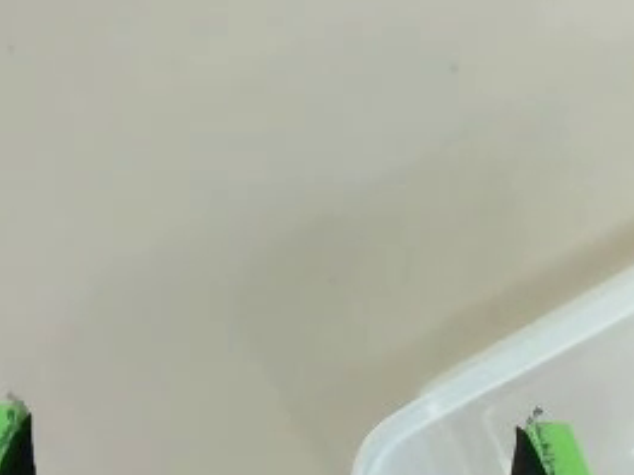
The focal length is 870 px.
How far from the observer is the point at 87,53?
0.44 m

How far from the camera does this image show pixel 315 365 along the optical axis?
0.45m

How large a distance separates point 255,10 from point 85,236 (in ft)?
0.50

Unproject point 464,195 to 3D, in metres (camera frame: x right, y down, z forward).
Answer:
(0.071, -0.020, 0.416)

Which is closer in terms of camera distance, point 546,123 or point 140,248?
point 546,123

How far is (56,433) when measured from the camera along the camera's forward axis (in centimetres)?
48.4

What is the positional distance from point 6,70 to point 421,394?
28.1 cm

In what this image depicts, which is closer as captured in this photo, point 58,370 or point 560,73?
point 560,73

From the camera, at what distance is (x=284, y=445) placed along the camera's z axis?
18.04 inches

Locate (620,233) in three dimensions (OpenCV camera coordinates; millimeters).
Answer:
(147, -1, 405)

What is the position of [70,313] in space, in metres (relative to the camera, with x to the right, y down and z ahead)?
(-0.135, 0.042, 0.467)

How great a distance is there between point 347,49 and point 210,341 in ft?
0.55

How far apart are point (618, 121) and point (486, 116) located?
2.51 inches

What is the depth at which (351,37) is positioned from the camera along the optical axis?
41.1 centimetres

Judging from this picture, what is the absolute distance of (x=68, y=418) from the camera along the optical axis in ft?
1.58

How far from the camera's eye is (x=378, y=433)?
1.450 ft

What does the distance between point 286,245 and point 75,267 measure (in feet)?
0.39

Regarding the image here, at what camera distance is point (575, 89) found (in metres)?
0.40

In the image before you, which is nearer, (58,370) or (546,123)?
(546,123)

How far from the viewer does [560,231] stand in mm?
410

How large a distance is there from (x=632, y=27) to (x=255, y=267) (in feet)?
0.72
